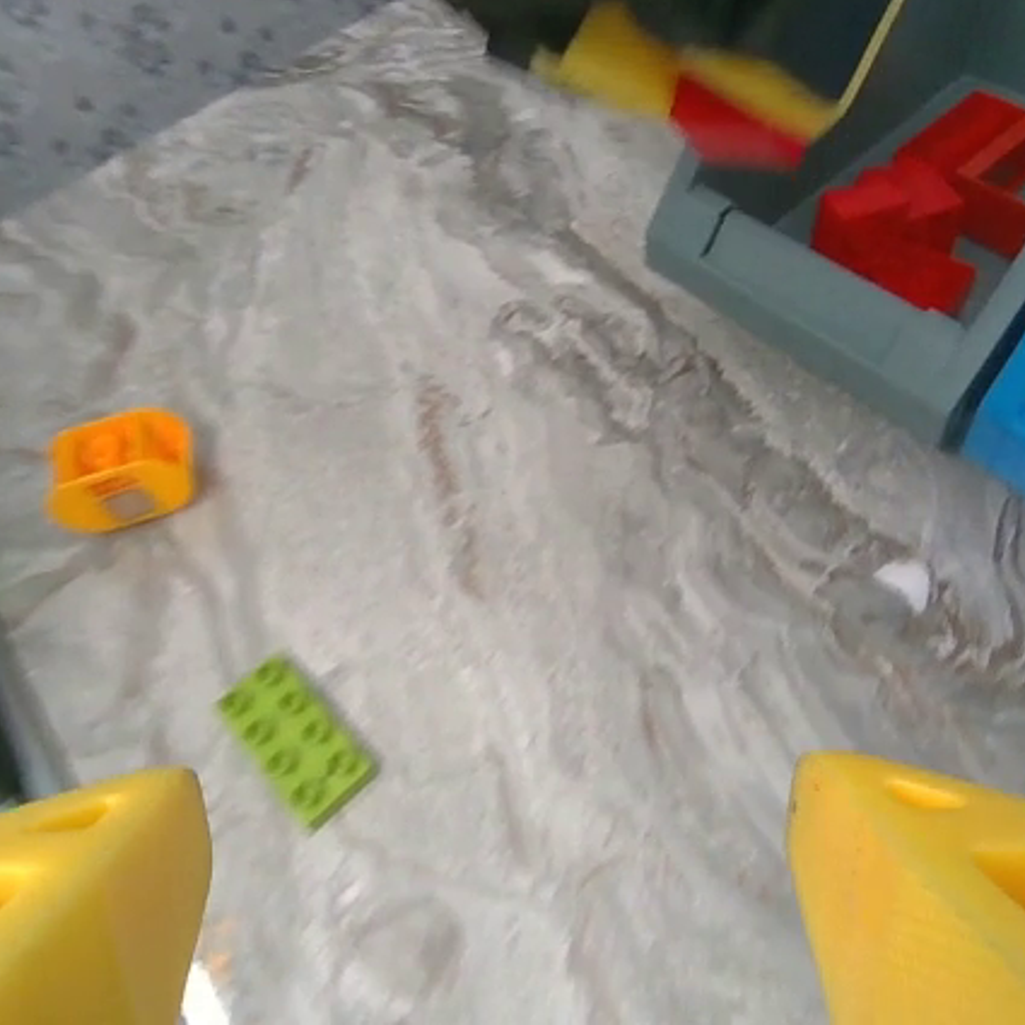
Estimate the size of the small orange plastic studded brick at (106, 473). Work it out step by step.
Actual size: about 5.9 cm
Edge pixels: (52, 488), (192, 452)
Size in the image = sqrt((192 - 52)^2 + (488 - 452)^2) = 145 px
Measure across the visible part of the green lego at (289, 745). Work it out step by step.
Actual size: about 3.1 cm
Edge pixels: (261, 769), (330, 711)
Size in the image = sqrt((330 - 261)^2 + (769 - 711)^2) = 90 px
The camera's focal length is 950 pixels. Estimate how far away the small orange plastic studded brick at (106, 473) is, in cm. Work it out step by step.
Depth = focal length * actual size / size in the image = 950 * 5.9 / 145 = 38.7 cm
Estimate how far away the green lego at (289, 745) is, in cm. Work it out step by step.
Depth = focal length * actual size / size in the image = 950 * 3.1 / 90 = 32.7 cm
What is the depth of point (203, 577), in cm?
40.8
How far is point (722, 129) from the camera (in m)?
0.24
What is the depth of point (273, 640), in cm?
38.3
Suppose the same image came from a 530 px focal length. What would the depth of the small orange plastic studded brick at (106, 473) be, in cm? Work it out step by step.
Depth = focal length * actual size / size in the image = 530 * 5.9 / 145 = 21.6 cm
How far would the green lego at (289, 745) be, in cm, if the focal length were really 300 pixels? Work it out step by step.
Depth = focal length * actual size / size in the image = 300 * 3.1 / 90 = 10.3 cm
